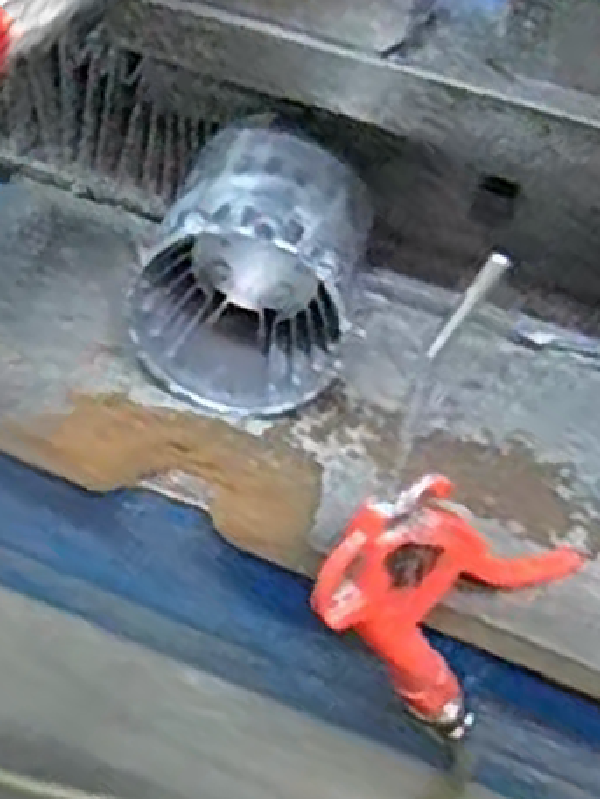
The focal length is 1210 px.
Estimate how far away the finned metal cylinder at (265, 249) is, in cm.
52.2
